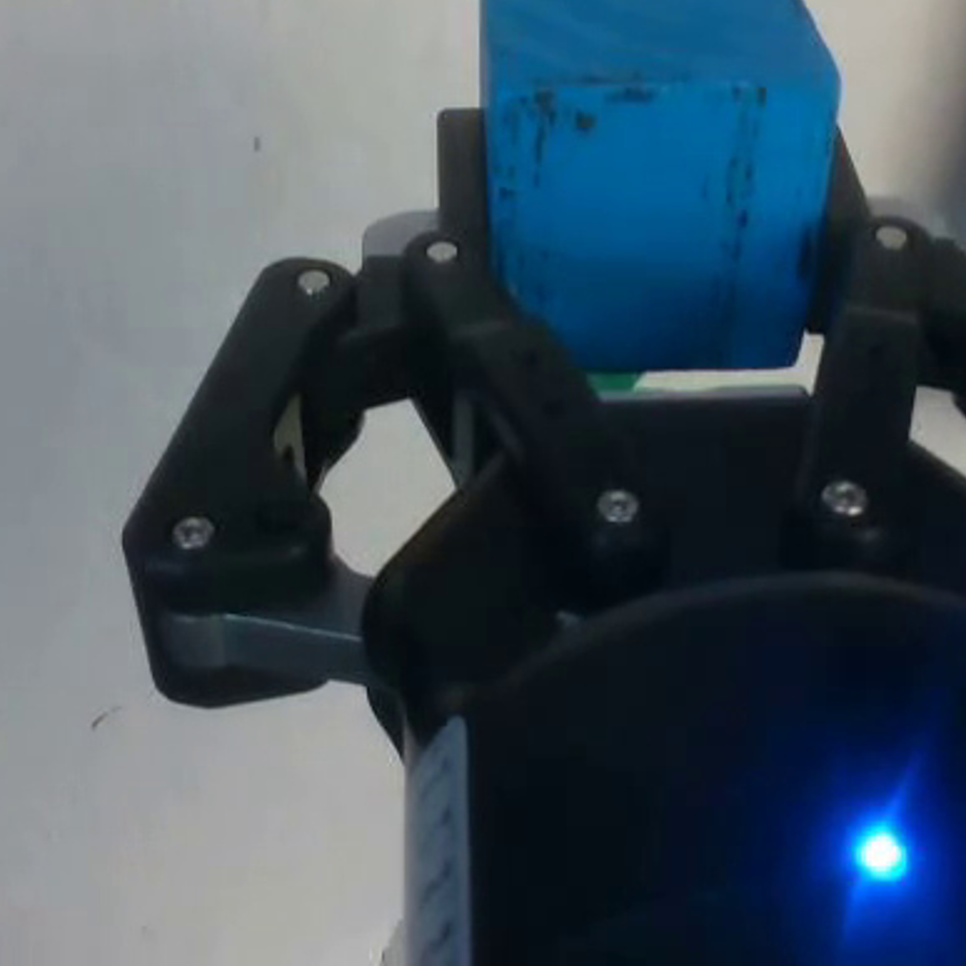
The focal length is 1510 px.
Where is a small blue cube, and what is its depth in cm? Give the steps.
Pixel: (652, 151)
Opposite edges: (489, 173), (833, 161)
Size in pixels = √((833 - 489)² + (173 - 161)²) = 344 px
Actual size ≈ 4.1 cm
Depth = focal length × actual size / size in pixels = 1510 × 4.1 / 344 = 18.0 cm
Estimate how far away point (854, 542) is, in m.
0.13
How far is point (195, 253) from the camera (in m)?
0.48
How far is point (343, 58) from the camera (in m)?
0.45
